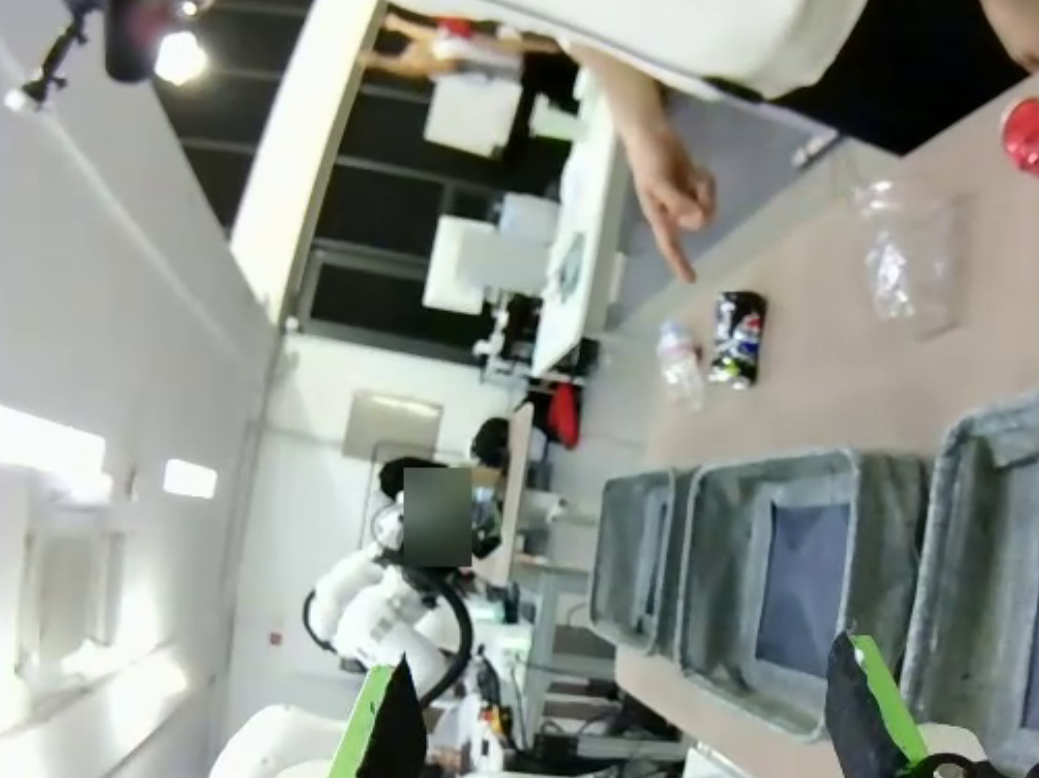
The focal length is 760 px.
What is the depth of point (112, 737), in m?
2.883
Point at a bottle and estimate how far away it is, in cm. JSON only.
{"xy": [677, 356], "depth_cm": 103.6}
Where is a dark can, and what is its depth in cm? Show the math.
Pixel: (741, 311)
Endpoints: (732, 385), (743, 292)
Span in pixels = sqrt((743 - 732)**2 + (385 - 292)**2) = 94 px
Physical span ~ 11.2 cm
Distance = focal length * physical span / span in pixels = 760 * 11.2 / 94 = 90.6 cm
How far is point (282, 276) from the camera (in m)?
5.479
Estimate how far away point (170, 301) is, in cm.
336.9
